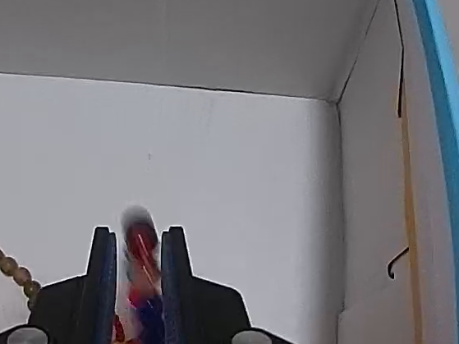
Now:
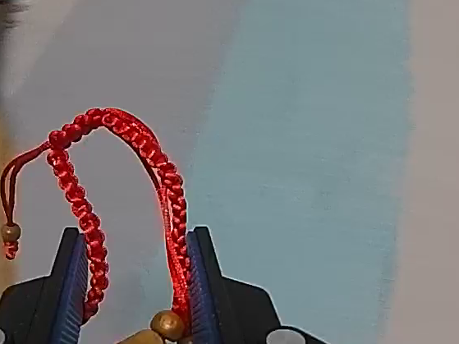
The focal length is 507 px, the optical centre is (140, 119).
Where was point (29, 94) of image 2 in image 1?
hidden
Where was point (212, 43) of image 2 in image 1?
out of view
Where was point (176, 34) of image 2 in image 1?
out of view
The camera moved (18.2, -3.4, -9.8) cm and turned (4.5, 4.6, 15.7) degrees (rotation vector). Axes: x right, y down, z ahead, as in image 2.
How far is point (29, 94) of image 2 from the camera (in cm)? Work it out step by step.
Same point in image 1: hidden, so can't triangulate
Depth by eye ≈ 38.5 cm
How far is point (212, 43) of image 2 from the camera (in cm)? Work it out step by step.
Same point in image 1: out of view, so can't triangulate
Depth by eye ≈ 38.9 cm
